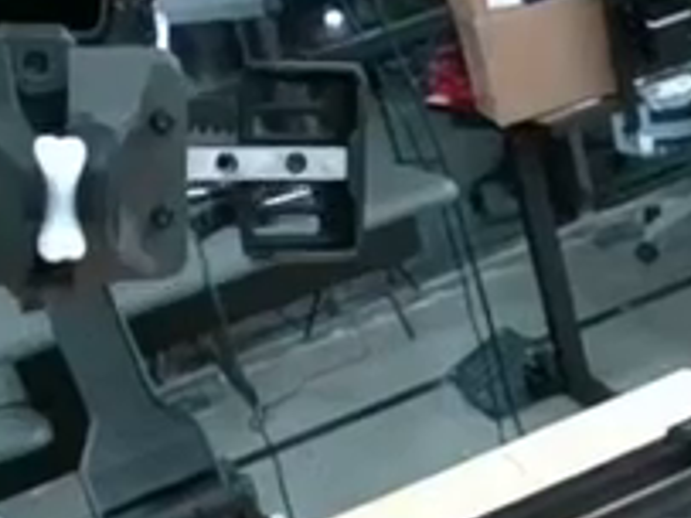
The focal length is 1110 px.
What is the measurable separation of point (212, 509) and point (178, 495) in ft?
0.062

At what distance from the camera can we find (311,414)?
310.6cm

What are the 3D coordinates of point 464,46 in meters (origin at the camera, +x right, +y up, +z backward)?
(0.257, 0.448, -2.421)

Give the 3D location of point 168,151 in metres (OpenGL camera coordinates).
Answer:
(-0.046, 0.027, -0.295)

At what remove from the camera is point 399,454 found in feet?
8.884

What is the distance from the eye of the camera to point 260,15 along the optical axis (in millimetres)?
994

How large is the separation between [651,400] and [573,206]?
305.0 cm

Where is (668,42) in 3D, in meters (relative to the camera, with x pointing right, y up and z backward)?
(0.644, 0.424, -2.241)

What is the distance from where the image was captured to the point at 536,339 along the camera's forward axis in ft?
9.786

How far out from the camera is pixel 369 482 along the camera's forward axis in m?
2.617

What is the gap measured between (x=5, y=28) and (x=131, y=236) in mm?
75

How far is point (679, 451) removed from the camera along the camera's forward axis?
70.6cm

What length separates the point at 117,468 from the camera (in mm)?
561

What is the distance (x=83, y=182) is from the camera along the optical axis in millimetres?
245

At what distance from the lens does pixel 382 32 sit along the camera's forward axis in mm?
3638
